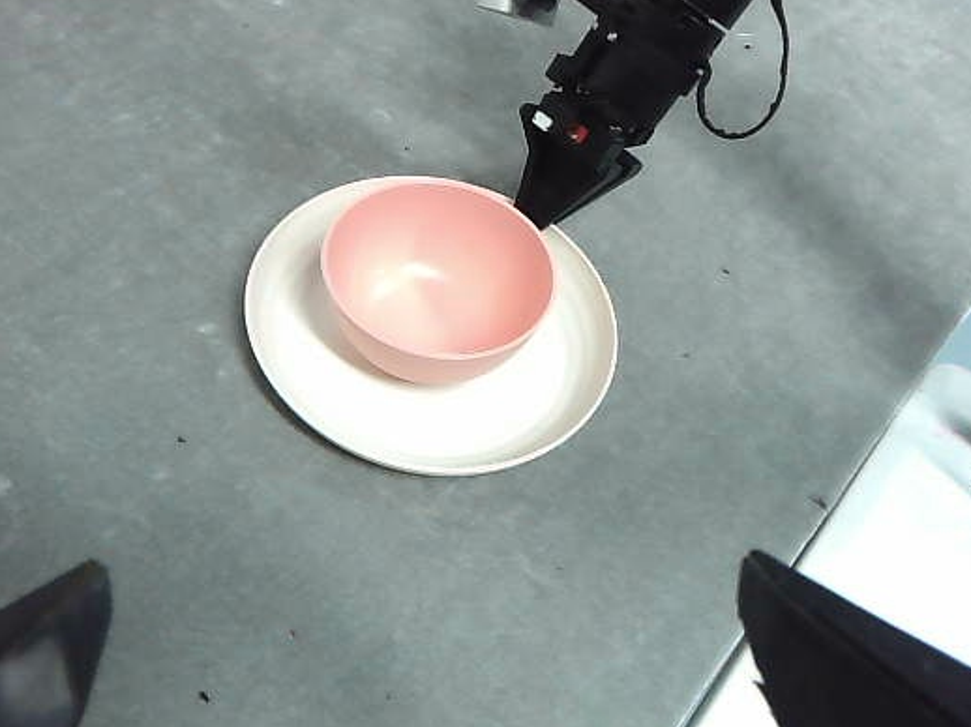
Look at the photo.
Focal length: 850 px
Is it a move to the right to line the TCP up with the plate at (x=379, y=420)?

No

Let me know the depth of the plate at (x=379, y=420).

Roughly 16.9 inches

Would you say the bowl at (x=435, y=283) is less than 6 inches from the gripper's fingertips?

No

